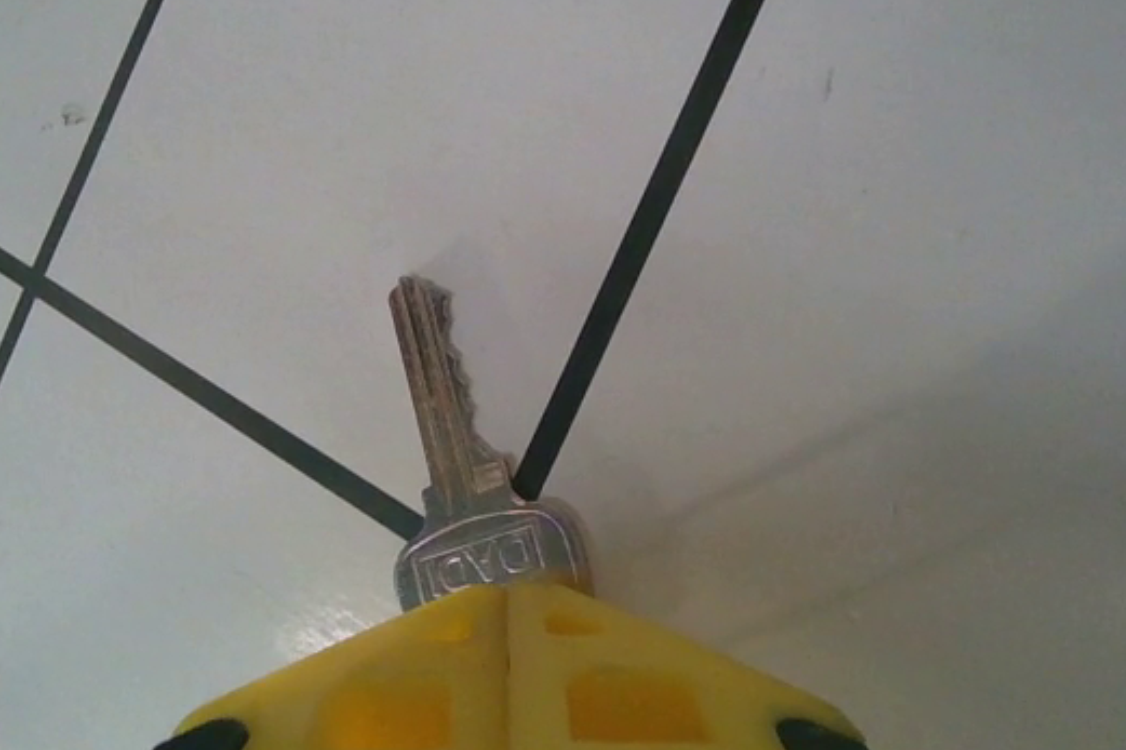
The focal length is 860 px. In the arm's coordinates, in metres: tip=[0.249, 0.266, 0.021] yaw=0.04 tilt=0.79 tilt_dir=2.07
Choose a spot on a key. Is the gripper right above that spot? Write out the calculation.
Key: pixel (483, 534)
Spot straight below the gripper: (547, 619)
Error right in the image ≈ -0.007 m
Error up in the image ≈ 0.009 m
Image right, in the arm's axes = (cos(yaw), sin(yaw)) = (cos(0.04), sin(0.04)) = (0.999, 0.040)
Image up, in the arm's axes = (-sin(yaw), cos(yaw)) = (-0.040, 0.999)
Move = error right × image right + error up × image up = -0.007 × (0.999, 0.040) + 0.009 × (-0.040, 0.999) = (-0.007, 0.009) m
New position = tip + move = (0.249, 0.266) + (-0.007, 0.009) = (0.242, 0.275) m
Length of the move = √((-0.007)² + 0.009²) = 0.011 m
Lined up (within 0.02 m)? 0.011 < 0.02, so yes
